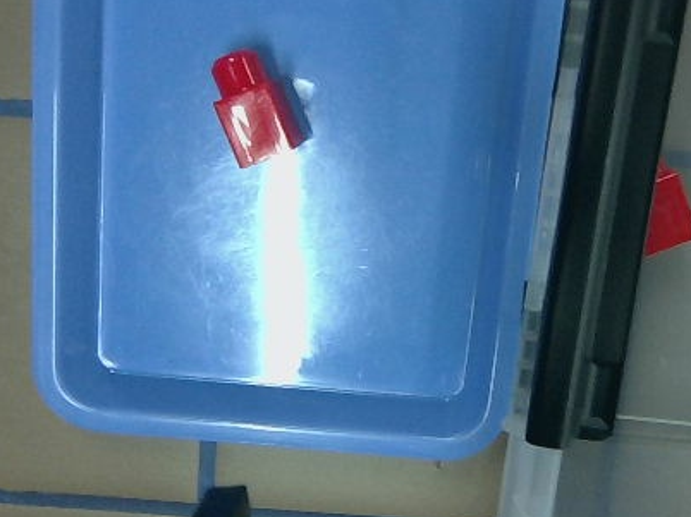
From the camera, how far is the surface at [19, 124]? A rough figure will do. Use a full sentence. The surface at [19, 124] is at a depth of 452 mm.
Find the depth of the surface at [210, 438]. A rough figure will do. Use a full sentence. In camera coordinates, the surface at [210, 438] has a depth of 460 mm.
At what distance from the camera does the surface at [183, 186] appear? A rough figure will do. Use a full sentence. From the viewpoint of this photo, the surface at [183, 186] is 451 mm away.
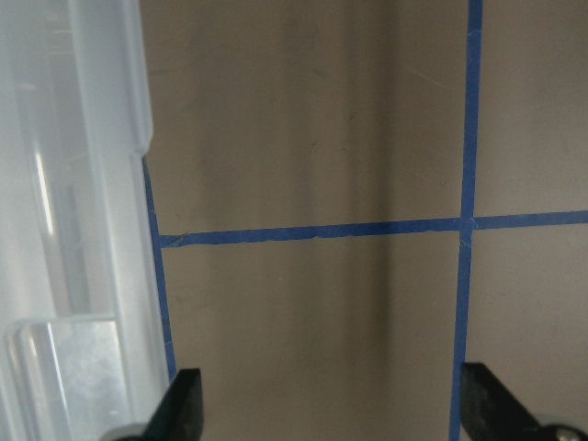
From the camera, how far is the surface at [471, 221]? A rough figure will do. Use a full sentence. The surface at [471, 221] is at a depth of 328 mm.
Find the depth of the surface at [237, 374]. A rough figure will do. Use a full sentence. In camera coordinates, the surface at [237, 374] has a depth of 353 mm.
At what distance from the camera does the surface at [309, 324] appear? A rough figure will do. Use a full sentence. From the viewpoint of this photo, the surface at [309, 324] is 344 mm away.
